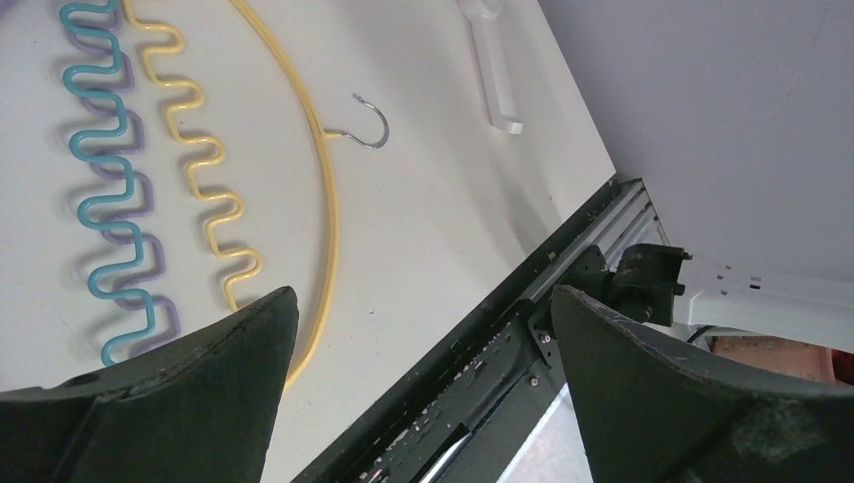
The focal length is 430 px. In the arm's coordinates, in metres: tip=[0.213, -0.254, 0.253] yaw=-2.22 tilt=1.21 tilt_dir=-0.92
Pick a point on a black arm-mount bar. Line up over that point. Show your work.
Black arm-mount bar: at (484, 352)
Going straight down, the gripper lands at: (246, 327)
Error right in the picture ≈ 0.253 m
Error up in the picture ≈ -0.021 m
Picture right, in the arm's axes = (cos(yaw), sin(yaw)) = (cos(-2.22), sin(-2.22)) = (-0.605, -0.797)
Picture up, in the arm's axes = (-sin(yaw), cos(yaw)) = (0.797, -0.605)
Move = error right · picture right + error up · picture up = 0.253 · (-0.605, -0.797) + (-0.021) · (0.797, -0.605) = (-0.170, -0.189) m
Goal = tip + move = (0.213, -0.254) + (-0.170, -0.189) = (0.043, -0.443) m
Distance to move = √((-0.170)² + (-0.189)²) = 0.254 m
Lined up already (within 0.02 m)? 0.254 ≥ 0.02, so no
